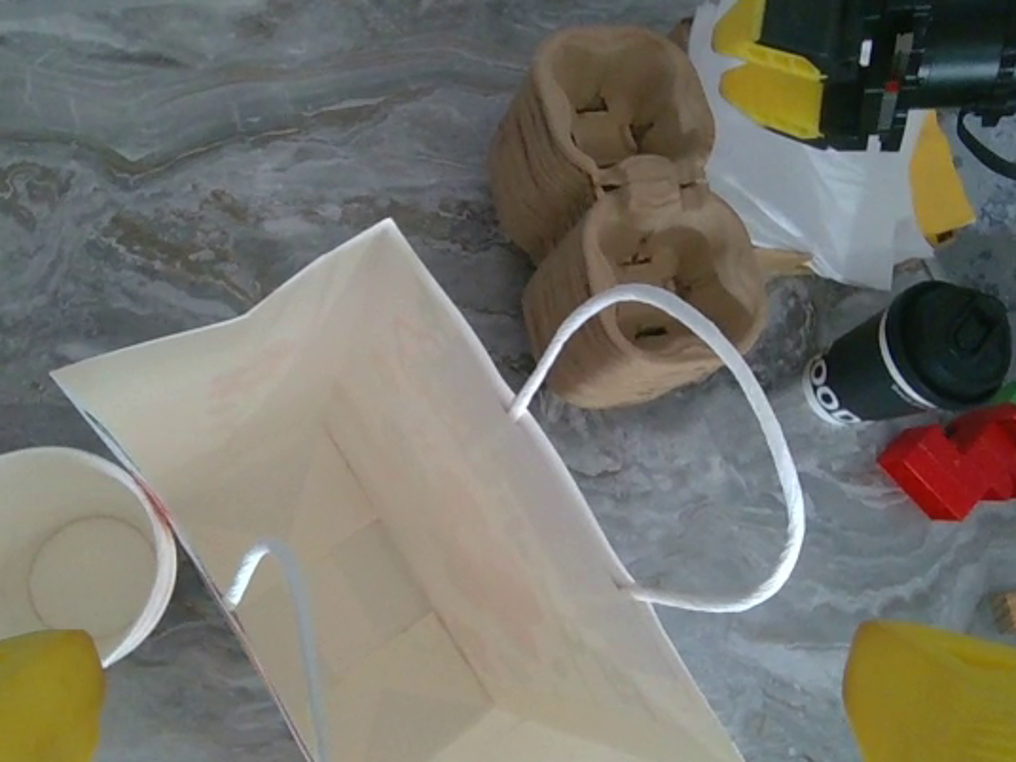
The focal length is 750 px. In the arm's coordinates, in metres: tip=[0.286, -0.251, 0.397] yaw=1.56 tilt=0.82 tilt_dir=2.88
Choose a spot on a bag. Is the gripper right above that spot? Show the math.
Bag: at (497, 690)
Spot straight below the gripper: (301, 656)
Offset right in the picture ≈ 0.112 m
Offset up in the picture ≈ -0.018 m
Picture right, in the arm's axes = (cos(yaw), sin(yaw)) = (cos(1.56), sin(1.56)) = (0.011, 1.000)
Picture up, in the arm's axes = (-sin(yaw), cos(yaw)) = (-1.000, 0.011)
Move = offset right × picture right + offset up × picture up = 0.112 × (0.011, 1.000) + (-0.018) × (-1.000, 0.011) = (0.019, 0.112) m
Goal = tip + move = (0.286, -0.251) + (0.019, 0.112) = (0.305, -0.139) m
Distance to move = √(0.019² + 0.112²) = 0.114 m
Lined up (within 0.02 m)? 0.114 ≥ 0.02, so no
